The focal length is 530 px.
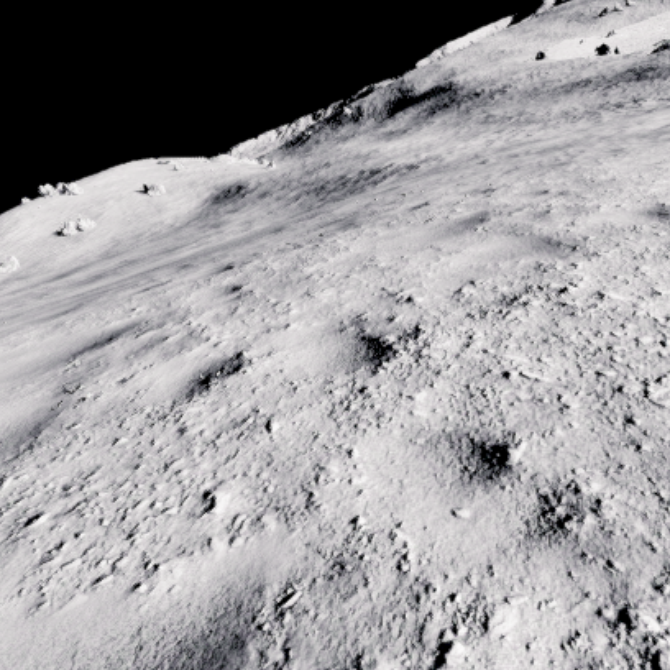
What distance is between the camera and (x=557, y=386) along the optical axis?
2.35m

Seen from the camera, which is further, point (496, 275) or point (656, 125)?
point (656, 125)

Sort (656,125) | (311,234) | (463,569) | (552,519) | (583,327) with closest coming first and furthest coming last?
(463,569) < (552,519) < (583,327) < (311,234) < (656,125)

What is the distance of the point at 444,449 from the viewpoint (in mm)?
2098

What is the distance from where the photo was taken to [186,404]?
3.12 metres

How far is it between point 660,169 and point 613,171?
0.67 metres

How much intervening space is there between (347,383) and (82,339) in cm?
333

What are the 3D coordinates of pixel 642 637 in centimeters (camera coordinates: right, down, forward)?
(75, 74, 118)

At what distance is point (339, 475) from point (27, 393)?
9.84ft

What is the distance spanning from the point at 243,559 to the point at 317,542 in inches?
10.4

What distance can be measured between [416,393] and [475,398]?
0.31m

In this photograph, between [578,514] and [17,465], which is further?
[17,465]

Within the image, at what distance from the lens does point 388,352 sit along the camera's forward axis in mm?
3158

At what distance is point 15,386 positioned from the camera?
420cm

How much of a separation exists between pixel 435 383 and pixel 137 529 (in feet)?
5.01

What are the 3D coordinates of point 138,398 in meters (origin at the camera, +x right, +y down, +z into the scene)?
(-1.26, 0.42, 3.39)

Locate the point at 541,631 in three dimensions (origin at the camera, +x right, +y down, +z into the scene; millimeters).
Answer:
(529, 760, 1260)

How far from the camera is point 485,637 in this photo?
1279 millimetres

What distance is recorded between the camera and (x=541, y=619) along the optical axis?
129 cm

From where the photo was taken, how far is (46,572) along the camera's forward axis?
1952 millimetres

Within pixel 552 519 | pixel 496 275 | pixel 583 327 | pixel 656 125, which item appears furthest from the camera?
pixel 656 125

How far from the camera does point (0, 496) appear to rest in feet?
8.50

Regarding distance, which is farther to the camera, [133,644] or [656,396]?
[656,396]
